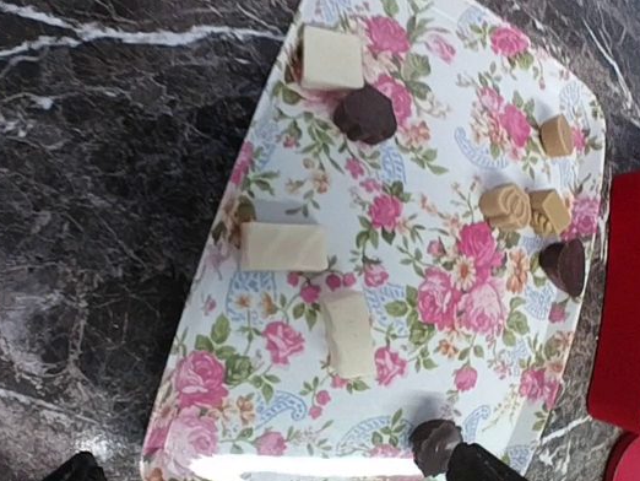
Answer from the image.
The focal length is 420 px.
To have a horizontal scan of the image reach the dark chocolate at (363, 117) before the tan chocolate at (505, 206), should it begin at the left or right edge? Left.
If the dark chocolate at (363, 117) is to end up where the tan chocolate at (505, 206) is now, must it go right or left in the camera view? Right.
